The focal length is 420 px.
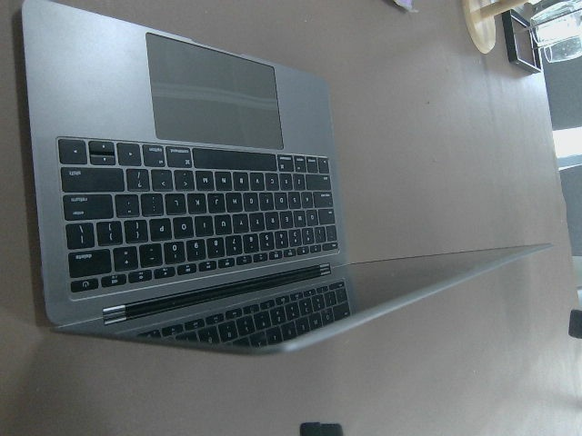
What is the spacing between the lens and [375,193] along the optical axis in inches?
21.48

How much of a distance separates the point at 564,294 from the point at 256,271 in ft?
3.580

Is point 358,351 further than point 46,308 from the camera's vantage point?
Yes

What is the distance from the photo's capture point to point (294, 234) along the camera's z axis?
1.372 ft

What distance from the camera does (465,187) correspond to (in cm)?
74.7

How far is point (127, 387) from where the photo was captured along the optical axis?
11.75 inches

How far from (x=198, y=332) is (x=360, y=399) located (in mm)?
364

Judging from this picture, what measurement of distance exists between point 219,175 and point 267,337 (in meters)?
0.244

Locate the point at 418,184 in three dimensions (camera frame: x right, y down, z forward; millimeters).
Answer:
(189, -53, 628)

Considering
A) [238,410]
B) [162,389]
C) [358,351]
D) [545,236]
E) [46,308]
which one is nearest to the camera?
[46,308]

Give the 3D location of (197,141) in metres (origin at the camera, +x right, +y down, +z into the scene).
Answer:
(-0.078, -0.066, 0.351)

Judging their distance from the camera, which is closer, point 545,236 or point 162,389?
point 162,389

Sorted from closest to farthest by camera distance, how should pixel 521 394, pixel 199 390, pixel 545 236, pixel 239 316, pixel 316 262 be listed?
pixel 239 316 → pixel 199 390 → pixel 316 262 → pixel 521 394 → pixel 545 236

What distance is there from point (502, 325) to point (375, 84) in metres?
0.531

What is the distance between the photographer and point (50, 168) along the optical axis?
0.888 ft

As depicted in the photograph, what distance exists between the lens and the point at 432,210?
65.0 centimetres

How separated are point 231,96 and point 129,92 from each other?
0.316ft

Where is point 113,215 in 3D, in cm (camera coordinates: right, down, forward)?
(-12.4, -0.3, 29.5)

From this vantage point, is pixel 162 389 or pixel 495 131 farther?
pixel 495 131

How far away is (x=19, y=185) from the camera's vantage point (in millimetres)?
264

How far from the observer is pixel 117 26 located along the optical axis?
0.314m

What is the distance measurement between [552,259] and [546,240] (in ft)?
0.203

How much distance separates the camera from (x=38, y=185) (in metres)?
0.265
